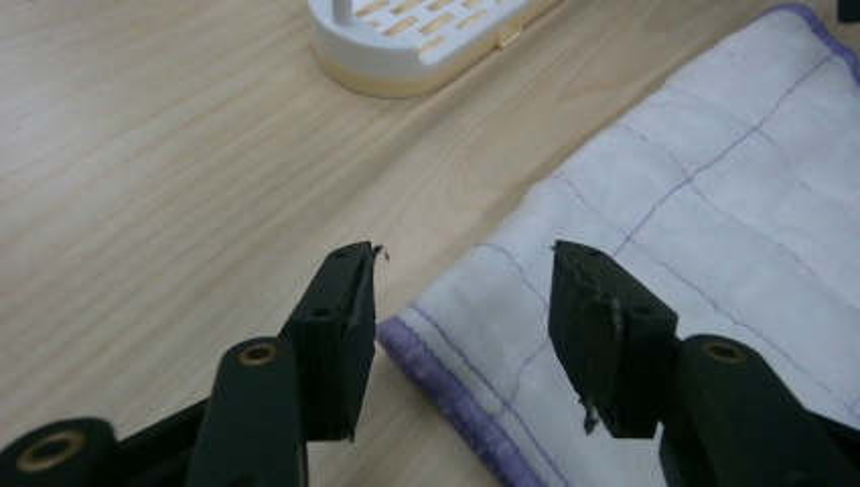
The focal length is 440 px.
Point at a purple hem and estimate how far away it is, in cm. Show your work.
Pixel: (410, 354)
Opposite edges: (446, 417), (471, 394)
Apparent size = √((471 − 446)² + (417 − 394)²) = 34 px
True size ≈ 1.0 cm
Distance = focal length × true size / apparent size = 440 × 1.0 / 34 = 12.9 cm
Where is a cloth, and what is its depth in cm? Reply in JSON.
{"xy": [708, 189], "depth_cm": 18.2}
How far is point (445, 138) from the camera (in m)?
0.183
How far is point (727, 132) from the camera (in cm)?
19.2
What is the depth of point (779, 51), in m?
0.217
